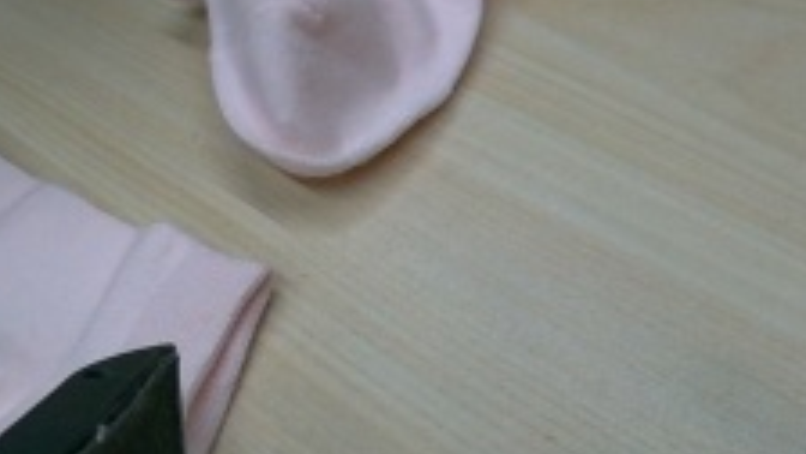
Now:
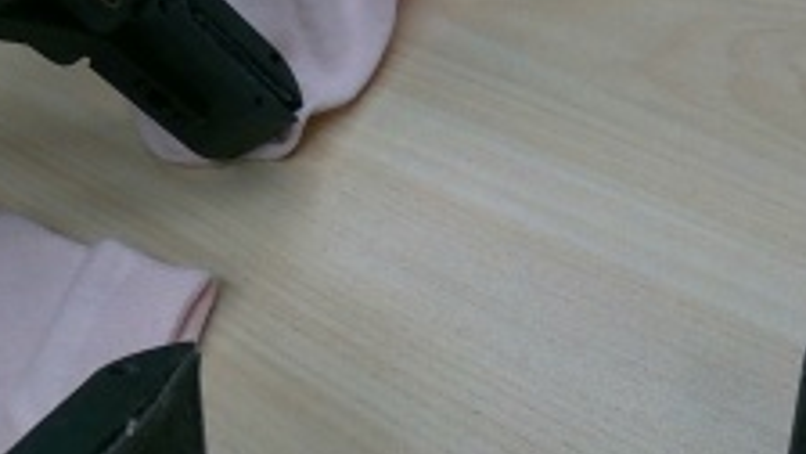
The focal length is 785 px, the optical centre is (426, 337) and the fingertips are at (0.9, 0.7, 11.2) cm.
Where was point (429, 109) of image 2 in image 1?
[505, 109]
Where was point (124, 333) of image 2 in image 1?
[174, 324]
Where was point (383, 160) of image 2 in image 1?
[452, 159]
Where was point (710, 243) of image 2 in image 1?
[801, 275]
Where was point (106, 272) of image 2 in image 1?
[156, 257]
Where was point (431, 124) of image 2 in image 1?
[506, 125]
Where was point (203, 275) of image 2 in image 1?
[260, 269]
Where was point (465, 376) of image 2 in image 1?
[539, 398]
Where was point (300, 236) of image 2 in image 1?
[364, 234]
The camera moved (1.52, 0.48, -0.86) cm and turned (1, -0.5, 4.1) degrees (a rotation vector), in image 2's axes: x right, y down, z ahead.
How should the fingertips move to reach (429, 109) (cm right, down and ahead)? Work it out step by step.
Match in image 1: (505, 109)
Lens distortion: small
Without the rotation = (505, 109) rotated by (-1, 0.5, -4.1) degrees = (496, 118)
Disparity in x = 496 - 429 = 67 px
Pixels from centre = 496 - 426 = 70 px
Depth = (focal length * move right - pixels from centre * move ahead) / disparity = (785 * 1.52 - 70 * (-0.86)) / 67 = (1193.2 - (-60.2)) / 67 = 1253.4 / 67 = 18.7 cm
Right of the camera = (x - centre x) * depth / focal length = (429 - 426) * 18.7 / 785 = 0.1 cm
Down from the camera = (y - centre y) * depth / focal length = (109 - 337) * 18.7 / 785 = -5.4 cm
From the fingertips = (right, down, depth) - fingertips = (0.1, -5.4, 18.7) - (0.9, 0.7, 11.2) = (-0.8, -6.1, 7.5) cm
Between the fingers? no
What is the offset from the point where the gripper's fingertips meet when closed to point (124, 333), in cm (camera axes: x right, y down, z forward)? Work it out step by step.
Match in image 1: (174, 324)
Lens distortion: small
Without the rotation = (174, 324) rotated by (-1, 0.5, -4.1) degrees = (182, 355)
Disparity in x = 182 - 124 = 58 px
Pixels from centre = 182 - 426 = -244 px
Depth = (focal length * move right - pixels from centre * move ahead) / disparity = (785 * 1.52 - (-244) * (-0.86)) / 58 = (1193.2 - 209.84) / 58 = 983.36 / 58 = 17.0 cm
Right of the camera = (x - centre x) * depth / focal length = (124 - 426) * 17.0 / 785 = -6.5 cm
Down from the camera = (y - centre y) * depth / focal length = (333 - 337) * 17.0 / 785 = -0.1 cm
From the fingertips = (right, down, depth) - fingertips = (-6.5, -0.1, 17.0) - (0.9, 0.7, 11.2) = (-7.4, -0.8, 5.8) cm
Between the fingers? no
